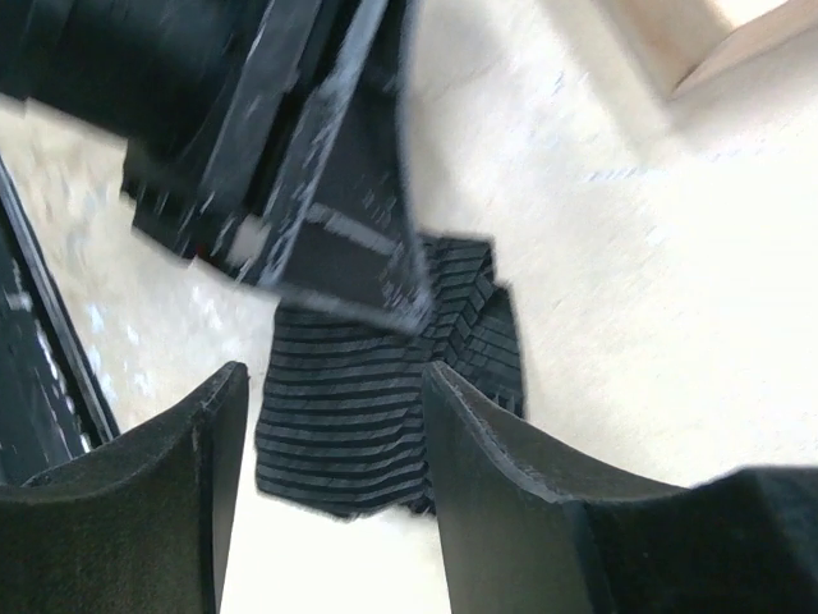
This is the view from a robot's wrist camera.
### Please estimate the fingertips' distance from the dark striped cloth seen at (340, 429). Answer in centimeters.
about 5.2 cm

